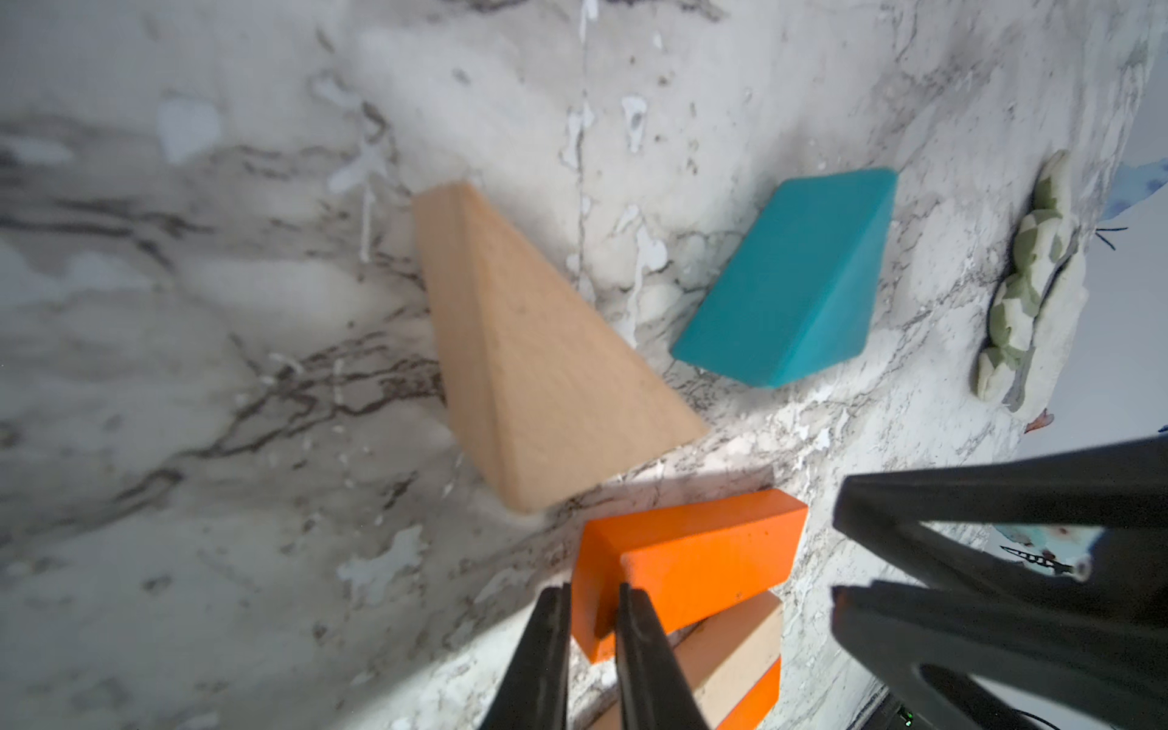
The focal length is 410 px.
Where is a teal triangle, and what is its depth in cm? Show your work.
Pixel: (780, 320)
Endpoints: (745, 238), (869, 320)
Apparent size = sqrt((869 - 745)^2 + (320 - 238)^2) = 149 px
True size: about 3.5 cm
Depth = focal length * true size / apparent size = 410 * 3.5 / 149 = 9.6 cm
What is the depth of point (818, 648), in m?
0.237
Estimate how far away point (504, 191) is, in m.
0.073
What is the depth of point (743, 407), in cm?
13.2
